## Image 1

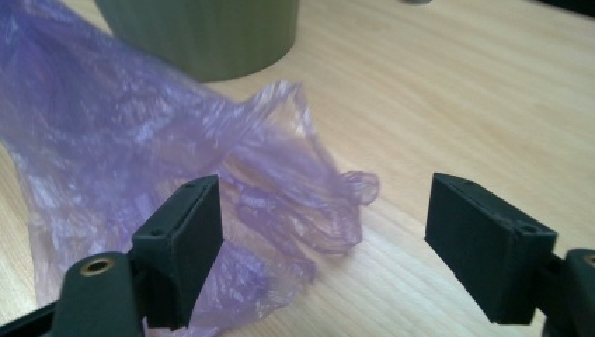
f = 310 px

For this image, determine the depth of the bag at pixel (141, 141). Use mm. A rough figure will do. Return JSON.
{"result_mm": 206}
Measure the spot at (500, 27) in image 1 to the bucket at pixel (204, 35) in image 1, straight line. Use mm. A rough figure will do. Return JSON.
{"result_mm": 300}
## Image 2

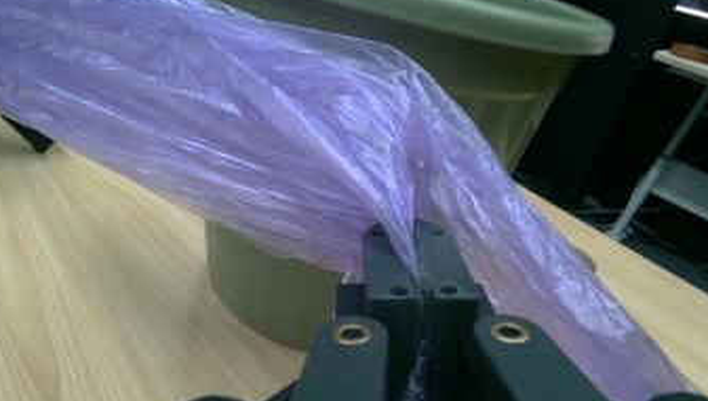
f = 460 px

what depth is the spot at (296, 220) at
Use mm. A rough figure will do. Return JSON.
{"result_mm": 123}
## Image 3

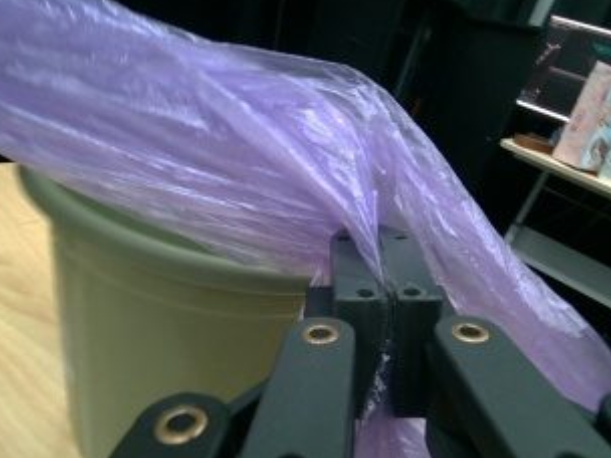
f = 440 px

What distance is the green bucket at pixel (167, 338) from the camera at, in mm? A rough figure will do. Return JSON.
{"result_mm": 185}
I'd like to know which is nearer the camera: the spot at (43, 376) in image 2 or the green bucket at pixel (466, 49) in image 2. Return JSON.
{"result": "green bucket at pixel (466, 49) in image 2"}
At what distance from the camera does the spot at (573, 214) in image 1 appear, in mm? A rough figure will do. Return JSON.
{"result_mm": 182}
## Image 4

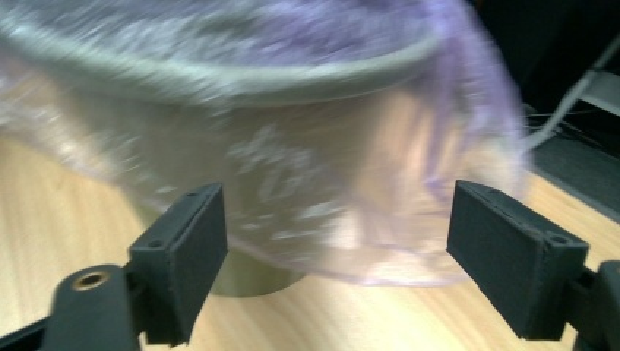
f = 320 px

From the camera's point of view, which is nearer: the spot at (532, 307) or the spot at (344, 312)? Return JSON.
{"result": "spot at (532, 307)"}
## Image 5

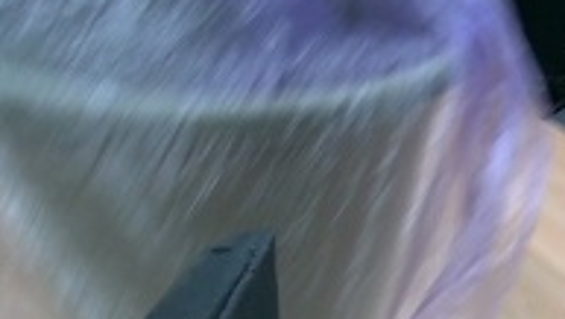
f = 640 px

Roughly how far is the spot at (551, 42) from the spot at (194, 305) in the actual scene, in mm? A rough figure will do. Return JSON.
{"result_mm": 1748}
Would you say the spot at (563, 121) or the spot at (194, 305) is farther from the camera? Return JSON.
{"result": "spot at (563, 121)"}
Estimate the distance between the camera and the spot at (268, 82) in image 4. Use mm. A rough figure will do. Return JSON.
{"result_mm": 101}
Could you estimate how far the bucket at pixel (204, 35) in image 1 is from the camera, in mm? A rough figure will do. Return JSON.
{"result_mm": 219}
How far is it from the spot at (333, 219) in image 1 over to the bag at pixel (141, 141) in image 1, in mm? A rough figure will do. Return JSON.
{"result_mm": 138}
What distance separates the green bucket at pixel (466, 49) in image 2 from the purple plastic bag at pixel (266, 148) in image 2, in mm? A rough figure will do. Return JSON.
{"result_mm": 81}
